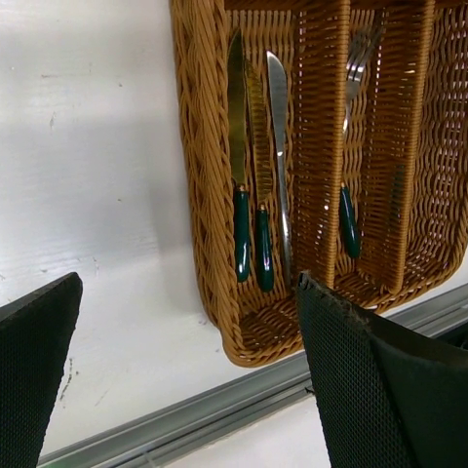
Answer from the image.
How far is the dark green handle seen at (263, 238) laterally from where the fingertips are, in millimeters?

57 millimeters to the right

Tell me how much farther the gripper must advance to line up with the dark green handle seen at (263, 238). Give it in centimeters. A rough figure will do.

roughly 12 centimeters

